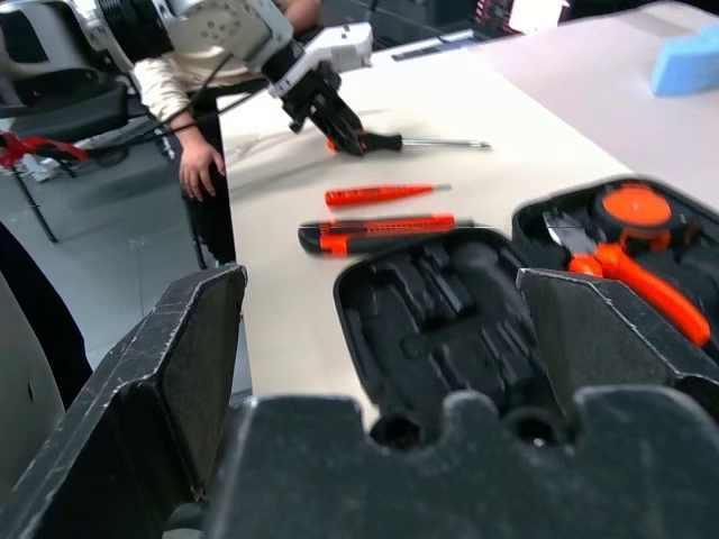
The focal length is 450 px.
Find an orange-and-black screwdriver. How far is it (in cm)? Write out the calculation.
Location: (373, 193)
Endpoints: (325, 199), (451, 186)
Size in pixels = √((451 - 325)² + (199 - 186)²) = 127 px
True size ≈ 12.0 cm
Distance = focal length × true size / size in pixels = 450 × 12.0 / 127 = 42.5 cm
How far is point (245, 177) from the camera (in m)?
0.480
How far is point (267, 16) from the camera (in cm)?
39.5
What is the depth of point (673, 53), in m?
0.471
